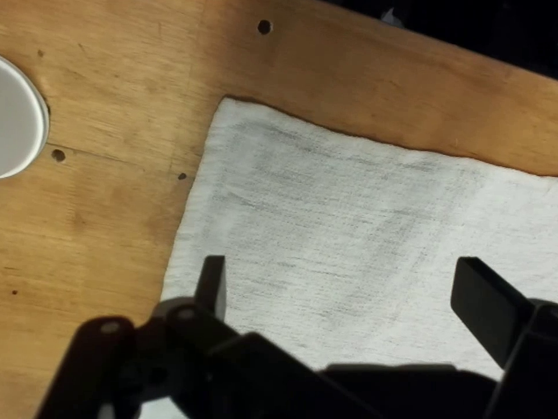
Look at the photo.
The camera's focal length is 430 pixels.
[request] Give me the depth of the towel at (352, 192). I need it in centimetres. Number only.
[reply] 34.0
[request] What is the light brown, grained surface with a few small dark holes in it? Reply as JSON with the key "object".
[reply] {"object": "wooden tabletop"}
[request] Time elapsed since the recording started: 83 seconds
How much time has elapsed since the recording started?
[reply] 83 seconds have elapsed since the recording started.
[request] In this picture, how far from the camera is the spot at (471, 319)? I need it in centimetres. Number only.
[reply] 15.0
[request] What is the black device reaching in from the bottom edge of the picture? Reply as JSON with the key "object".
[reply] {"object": "robot gripper"}
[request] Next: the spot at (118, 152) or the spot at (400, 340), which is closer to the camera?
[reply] spot at (118, 152)
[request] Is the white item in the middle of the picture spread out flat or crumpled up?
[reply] It is spread out flat.
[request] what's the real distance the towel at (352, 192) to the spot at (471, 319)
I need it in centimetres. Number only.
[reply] 19.6
